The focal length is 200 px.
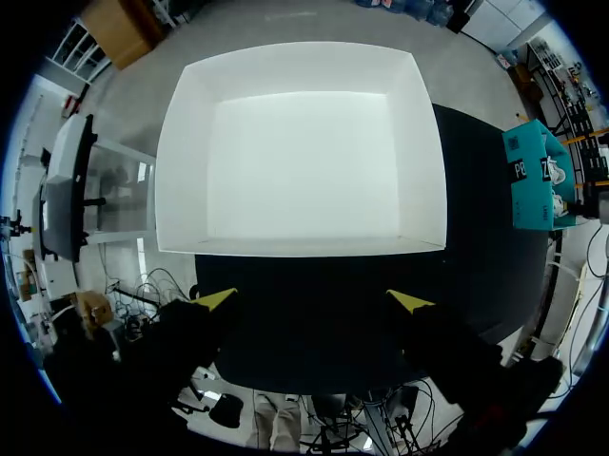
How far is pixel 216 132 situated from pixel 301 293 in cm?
36.0

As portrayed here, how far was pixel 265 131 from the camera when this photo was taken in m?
0.35

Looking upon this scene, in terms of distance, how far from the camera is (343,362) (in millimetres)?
358

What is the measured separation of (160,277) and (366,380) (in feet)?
4.89

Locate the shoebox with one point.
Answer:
(528, 181)

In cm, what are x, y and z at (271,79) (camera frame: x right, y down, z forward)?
(-7.0, -27.5, 30.3)

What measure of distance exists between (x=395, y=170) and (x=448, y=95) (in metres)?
1.58

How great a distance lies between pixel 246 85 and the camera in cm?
31.0

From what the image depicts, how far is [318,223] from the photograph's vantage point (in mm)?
350

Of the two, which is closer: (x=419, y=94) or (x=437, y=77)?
(x=419, y=94)

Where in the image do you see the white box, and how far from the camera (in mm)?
[182, 142], 262 mm

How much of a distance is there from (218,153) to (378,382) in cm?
63.6

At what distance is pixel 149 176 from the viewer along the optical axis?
3.633ft

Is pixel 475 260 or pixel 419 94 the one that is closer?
pixel 419 94

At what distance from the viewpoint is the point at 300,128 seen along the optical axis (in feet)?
1.13

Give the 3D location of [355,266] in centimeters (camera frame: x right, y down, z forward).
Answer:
(8.5, 7.7, 35.2)

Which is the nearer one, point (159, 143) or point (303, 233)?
point (159, 143)

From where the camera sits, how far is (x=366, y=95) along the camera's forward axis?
1.116 ft

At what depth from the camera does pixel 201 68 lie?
0.24 meters
